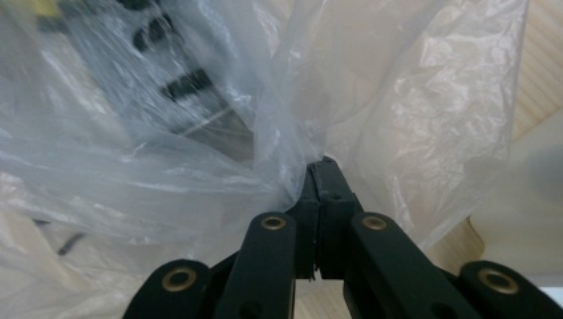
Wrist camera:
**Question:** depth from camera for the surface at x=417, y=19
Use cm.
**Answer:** Its depth is about 16.3 centimeters.

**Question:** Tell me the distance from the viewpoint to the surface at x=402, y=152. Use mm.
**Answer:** It's roughly 141 millimeters from the lens.

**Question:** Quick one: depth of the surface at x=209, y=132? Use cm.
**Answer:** Roughly 13.7 centimeters.

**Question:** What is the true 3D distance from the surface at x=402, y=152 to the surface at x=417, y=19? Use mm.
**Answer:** roughly 81 millimeters

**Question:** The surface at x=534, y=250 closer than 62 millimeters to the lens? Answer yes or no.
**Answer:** No

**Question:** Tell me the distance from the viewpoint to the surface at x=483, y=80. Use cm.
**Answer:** The surface at x=483, y=80 sits about 15.3 centimeters away.

